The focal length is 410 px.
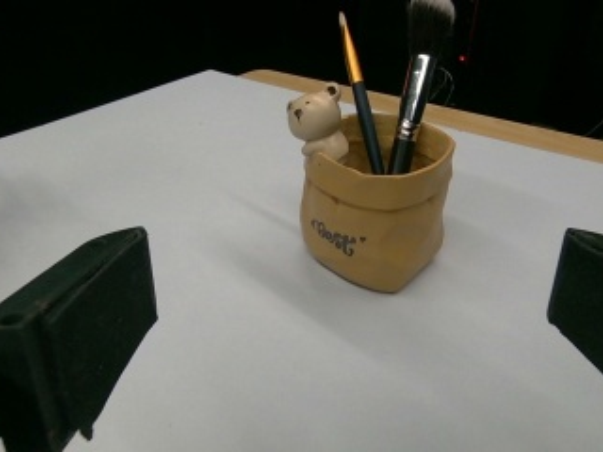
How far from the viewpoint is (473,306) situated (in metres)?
0.216

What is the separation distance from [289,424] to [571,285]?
132 millimetres

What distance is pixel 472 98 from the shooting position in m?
1.870

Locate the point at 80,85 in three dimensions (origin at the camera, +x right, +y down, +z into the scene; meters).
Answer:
(-0.569, -0.362, 1.067)

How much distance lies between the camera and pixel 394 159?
22.3cm

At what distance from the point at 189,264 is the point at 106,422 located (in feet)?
0.344

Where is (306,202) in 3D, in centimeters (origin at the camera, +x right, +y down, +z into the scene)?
(0.3, -1.3, 23.4)

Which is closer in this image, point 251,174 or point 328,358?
point 328,358

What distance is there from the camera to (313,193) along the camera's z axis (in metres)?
0.221

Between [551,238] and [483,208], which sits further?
[483,208]

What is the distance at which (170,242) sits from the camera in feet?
0.938

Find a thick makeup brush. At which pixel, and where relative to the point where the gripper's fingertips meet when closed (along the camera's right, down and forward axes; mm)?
(419, 76), offset (50, -86, 103)

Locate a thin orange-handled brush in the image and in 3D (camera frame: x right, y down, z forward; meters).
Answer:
(358, 89), at (0.033, -0.078, 0.233)

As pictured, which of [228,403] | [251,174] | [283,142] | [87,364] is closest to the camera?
[87,364]

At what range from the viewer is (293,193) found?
1.066 feet

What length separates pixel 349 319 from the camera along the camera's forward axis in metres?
0.217

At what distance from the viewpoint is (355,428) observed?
17.0 cm

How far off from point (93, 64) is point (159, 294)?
3.462 feet

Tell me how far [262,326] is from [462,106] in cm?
194.1
